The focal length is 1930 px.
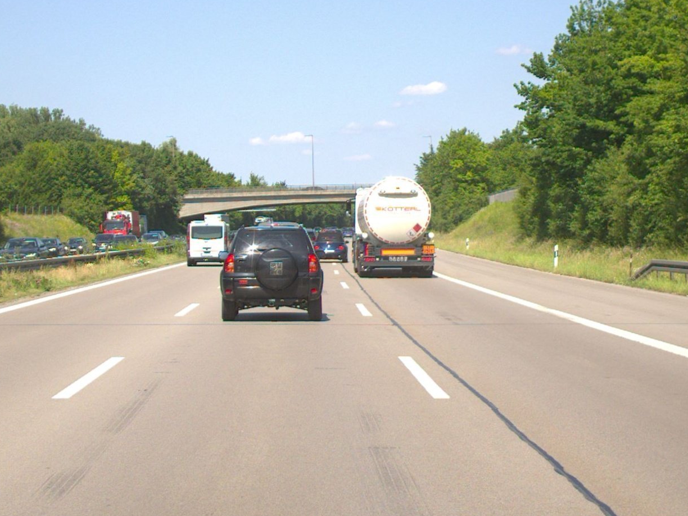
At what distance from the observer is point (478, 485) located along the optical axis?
1181 centimetres

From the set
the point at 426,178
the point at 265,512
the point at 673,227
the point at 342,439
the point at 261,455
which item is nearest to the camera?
the point at 265,512

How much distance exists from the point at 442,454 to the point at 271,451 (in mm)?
1219

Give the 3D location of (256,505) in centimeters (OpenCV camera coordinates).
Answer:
(-49, 138, 1082)

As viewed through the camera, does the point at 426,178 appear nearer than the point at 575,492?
No

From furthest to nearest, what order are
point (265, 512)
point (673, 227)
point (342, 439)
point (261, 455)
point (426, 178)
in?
point (673, 227), point (426, 178), point (342, 439), point (261, 455), point (265, 512)

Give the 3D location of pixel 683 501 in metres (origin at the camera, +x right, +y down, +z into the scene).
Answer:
(1.96, 1.40, 11.17)

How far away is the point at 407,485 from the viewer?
1179cm

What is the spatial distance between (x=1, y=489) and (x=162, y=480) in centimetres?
101

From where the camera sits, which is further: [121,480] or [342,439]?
[342,439]

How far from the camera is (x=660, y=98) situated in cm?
7357

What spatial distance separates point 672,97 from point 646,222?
759 cm

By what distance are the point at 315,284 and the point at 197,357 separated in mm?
8454

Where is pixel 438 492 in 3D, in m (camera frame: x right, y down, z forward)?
(0.56, 1.38, 11.42)

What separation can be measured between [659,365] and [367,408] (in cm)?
645

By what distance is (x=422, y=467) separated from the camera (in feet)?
41.5

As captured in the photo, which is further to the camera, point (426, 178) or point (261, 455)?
point (426, 178)

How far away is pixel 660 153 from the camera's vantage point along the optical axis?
7514cm

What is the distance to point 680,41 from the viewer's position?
74.1 m

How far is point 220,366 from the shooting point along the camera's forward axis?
21884mm

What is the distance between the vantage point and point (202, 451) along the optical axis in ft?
44.5

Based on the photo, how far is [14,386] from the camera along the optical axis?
19.2 metres

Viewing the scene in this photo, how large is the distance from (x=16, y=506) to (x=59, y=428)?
443 centimetres
